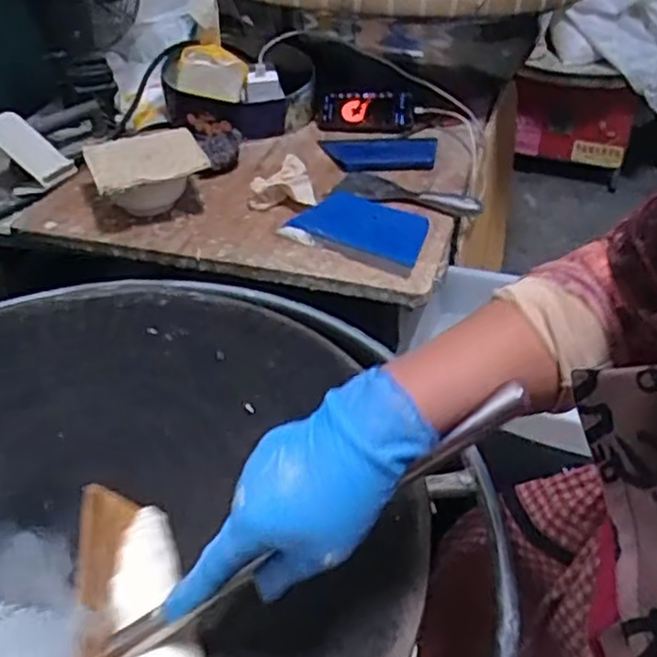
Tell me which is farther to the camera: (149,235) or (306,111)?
(306,111)

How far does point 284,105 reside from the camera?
112.0 cm

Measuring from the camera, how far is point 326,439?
0.373 meters

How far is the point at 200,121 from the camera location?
110.7 centimetres

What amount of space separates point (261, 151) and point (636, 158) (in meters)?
1.406

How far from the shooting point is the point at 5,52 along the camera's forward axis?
4.083 feet

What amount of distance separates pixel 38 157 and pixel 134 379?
55.3 centimetres

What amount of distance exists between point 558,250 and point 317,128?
45.60 inches

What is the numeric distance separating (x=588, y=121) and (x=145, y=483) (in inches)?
65.90

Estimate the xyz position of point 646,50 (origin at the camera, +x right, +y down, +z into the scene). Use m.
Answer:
(0.795, -0.696, 1.727)

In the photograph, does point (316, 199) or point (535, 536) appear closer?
point (535, 536)

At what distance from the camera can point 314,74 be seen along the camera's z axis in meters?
1.107

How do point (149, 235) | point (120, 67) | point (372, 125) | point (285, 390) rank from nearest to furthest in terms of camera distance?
point (285, 390) < point (149, 235) < point (372, 125) < point (120, 67)

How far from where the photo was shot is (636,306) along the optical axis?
39.6 centimetres

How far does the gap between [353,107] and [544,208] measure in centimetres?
105.3

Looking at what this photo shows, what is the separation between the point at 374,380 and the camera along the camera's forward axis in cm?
38.4

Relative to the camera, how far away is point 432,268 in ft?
2.788

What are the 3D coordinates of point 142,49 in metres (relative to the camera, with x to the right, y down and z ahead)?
(-0.365, -0.549, 1.377)

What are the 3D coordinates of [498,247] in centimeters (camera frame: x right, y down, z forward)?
(46.7, -22.3, 191.4)

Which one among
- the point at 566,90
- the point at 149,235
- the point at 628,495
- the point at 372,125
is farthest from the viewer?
the point at 566,90

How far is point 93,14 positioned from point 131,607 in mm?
1096

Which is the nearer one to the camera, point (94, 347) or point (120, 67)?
point (94, 347)

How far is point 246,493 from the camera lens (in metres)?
0.381
